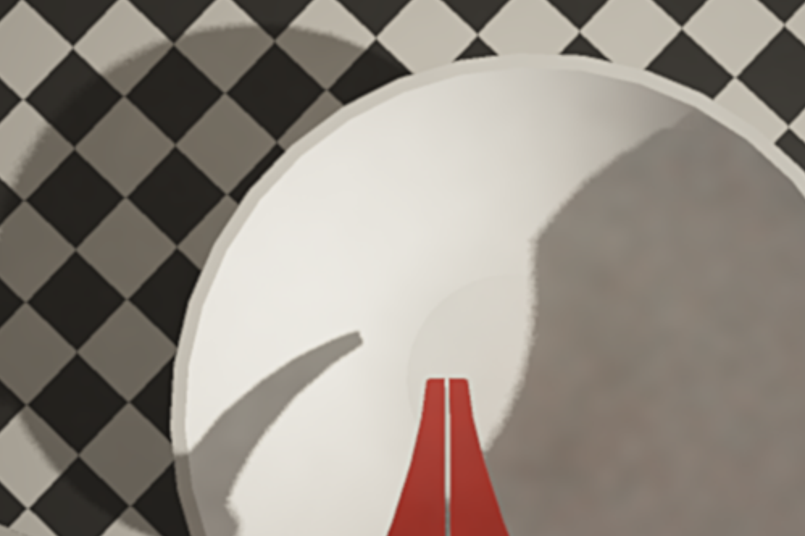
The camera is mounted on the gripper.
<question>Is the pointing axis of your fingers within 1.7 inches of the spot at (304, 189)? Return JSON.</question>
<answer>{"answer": false}</answer>
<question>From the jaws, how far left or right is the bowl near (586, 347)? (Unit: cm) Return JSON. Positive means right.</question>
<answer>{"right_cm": 4.0}</answer>
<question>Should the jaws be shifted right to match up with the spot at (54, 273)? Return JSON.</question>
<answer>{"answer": false}</answer>
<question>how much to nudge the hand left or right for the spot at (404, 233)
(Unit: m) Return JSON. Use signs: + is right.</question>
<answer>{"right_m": -0.012}</answer>
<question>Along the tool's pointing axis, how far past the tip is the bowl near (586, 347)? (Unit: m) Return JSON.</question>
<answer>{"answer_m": 0.021}</answer>
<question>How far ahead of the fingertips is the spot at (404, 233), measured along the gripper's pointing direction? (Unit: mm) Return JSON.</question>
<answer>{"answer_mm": 32}</answer>
